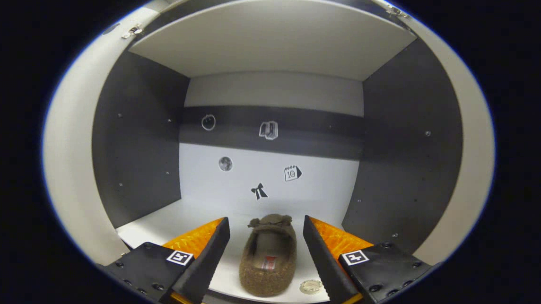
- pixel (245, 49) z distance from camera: 24.3 cm
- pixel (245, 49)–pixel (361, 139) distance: 35.7 cm
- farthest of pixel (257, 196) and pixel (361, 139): Pixel (257, 196)
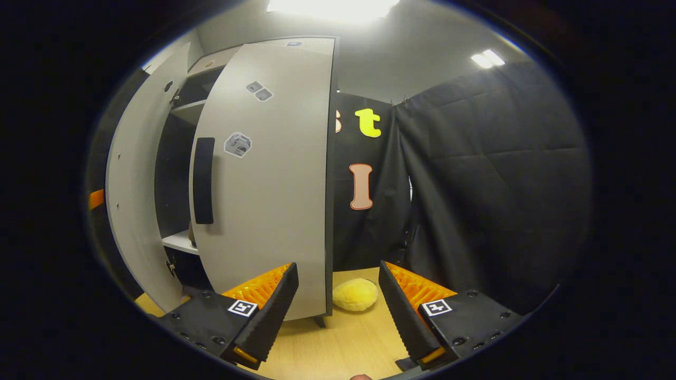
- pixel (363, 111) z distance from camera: 111.1 cm
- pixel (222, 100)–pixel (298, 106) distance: 14.9 cm
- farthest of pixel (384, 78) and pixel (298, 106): Pixel (384, 78)
